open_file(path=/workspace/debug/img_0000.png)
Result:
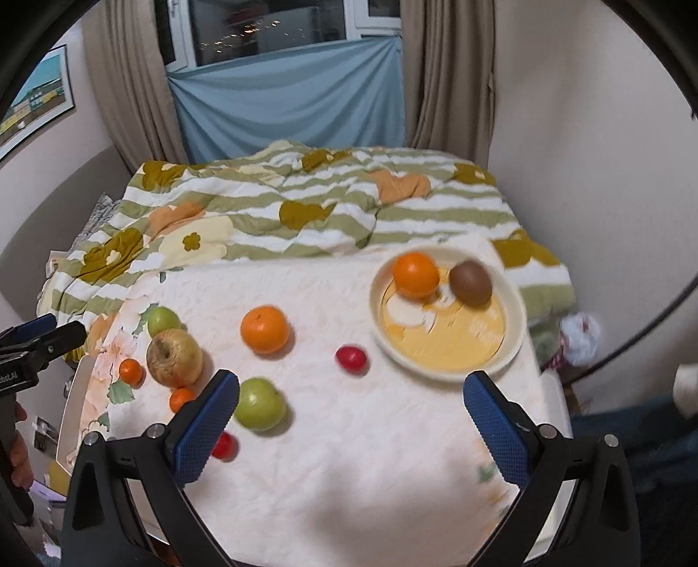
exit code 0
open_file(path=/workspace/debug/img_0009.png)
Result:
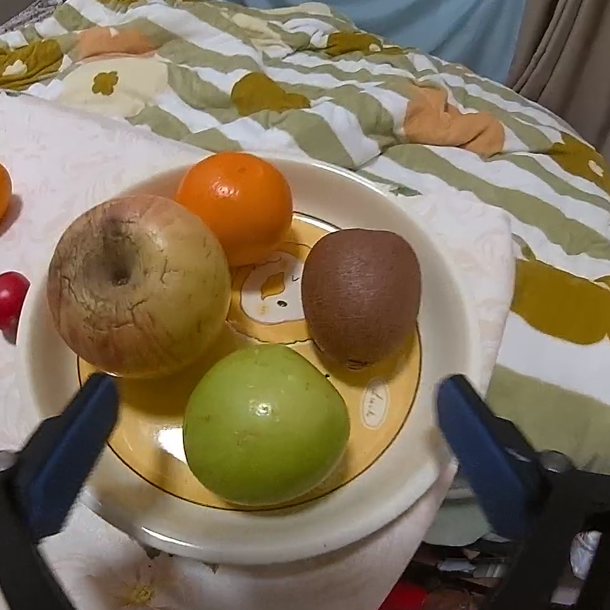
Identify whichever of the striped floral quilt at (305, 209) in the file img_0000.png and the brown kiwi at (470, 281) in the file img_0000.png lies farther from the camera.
striped floral quilt

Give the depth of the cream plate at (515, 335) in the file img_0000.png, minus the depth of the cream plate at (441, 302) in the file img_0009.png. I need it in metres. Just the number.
0.098

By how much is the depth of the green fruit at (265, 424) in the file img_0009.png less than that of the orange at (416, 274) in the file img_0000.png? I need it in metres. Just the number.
0.203

